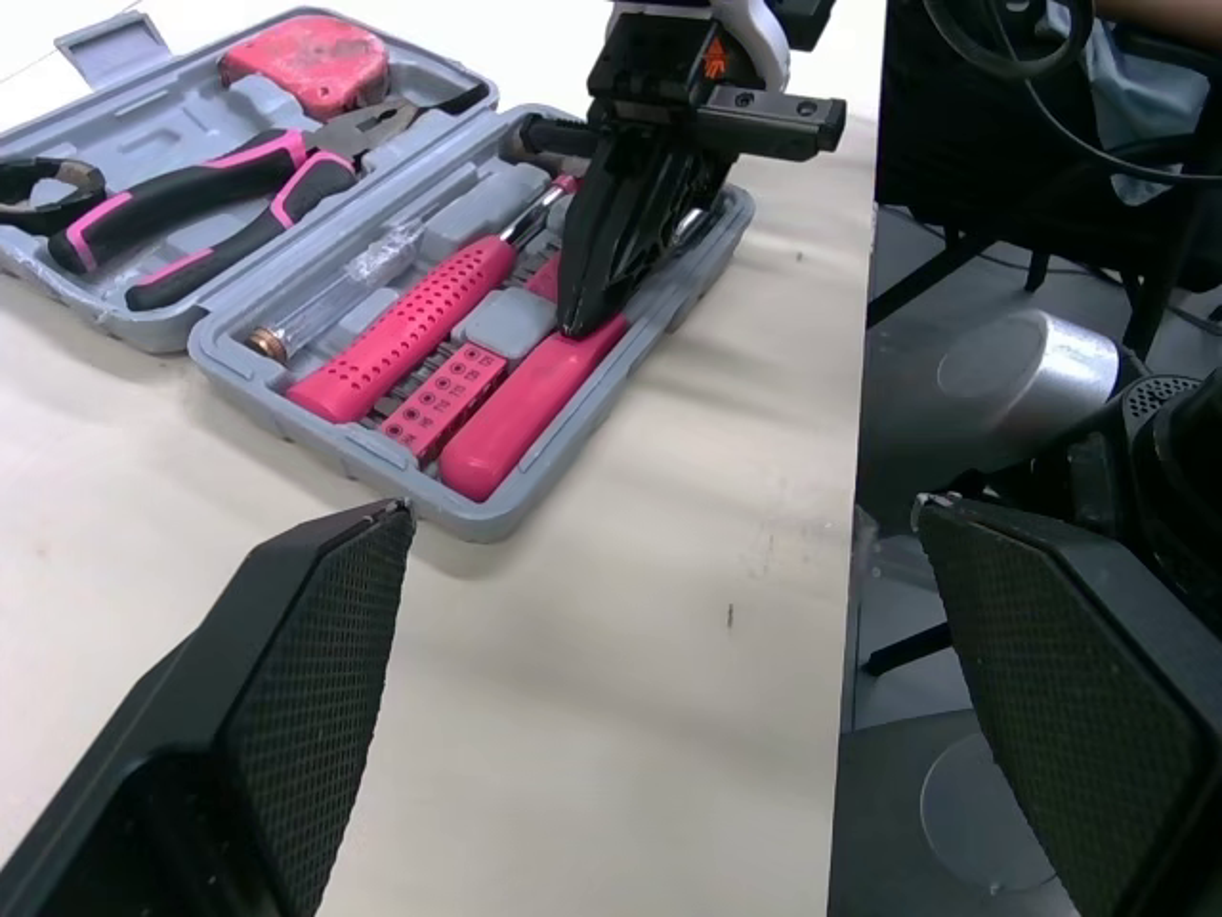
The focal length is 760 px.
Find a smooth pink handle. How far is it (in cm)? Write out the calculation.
Pixel: (526, 392)
Opposite edges: (508, 378), (555, 417)
Span in the image = sqrt((555 - 508)^2 + (417 - 378)^2) = 61 px
Real span: about 2.0 cm
Distance from the camera = focal length * real span / span in the image = 760 * 2.0 / 61 = 24.9 cm
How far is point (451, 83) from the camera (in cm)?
34.5
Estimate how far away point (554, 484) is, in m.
0.235
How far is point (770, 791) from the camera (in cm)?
18.9
